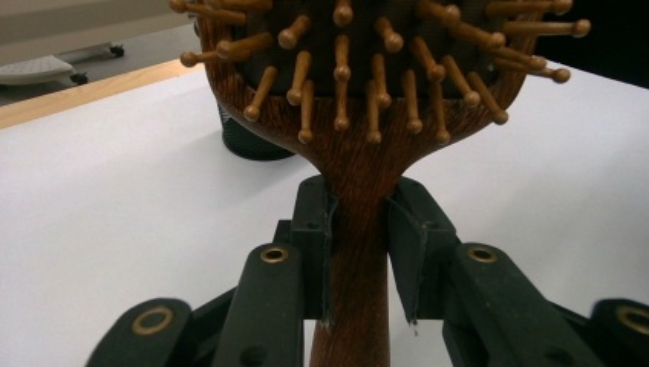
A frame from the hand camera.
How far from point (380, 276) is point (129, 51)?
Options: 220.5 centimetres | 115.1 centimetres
220.5 centimetres
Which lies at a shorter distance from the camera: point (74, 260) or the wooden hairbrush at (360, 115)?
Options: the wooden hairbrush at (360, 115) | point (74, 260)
the wooden hairbrush at (360, 115)
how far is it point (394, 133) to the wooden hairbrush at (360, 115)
0.9 centimetres.
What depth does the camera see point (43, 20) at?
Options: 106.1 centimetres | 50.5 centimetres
106.1 centimetres
